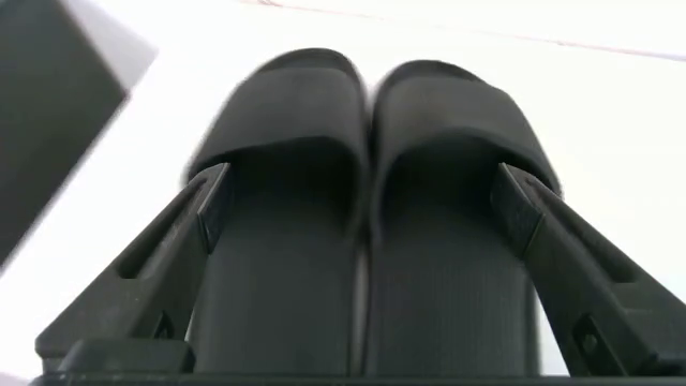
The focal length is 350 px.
<question>Find the depth of the point at (131, 226). Give it in mm.</question>
<answer>247 mm from the camera.</answer>
<question>Tell me the distance between the camera and the point at (159, 205). Give it in mm.</question>
<answer>Looks like 256 mm.</answer>
<question>Can you measure the point at (131, 226) to the point at (159, 205) (mm)?</question>
<answer>~23 mm</answer>
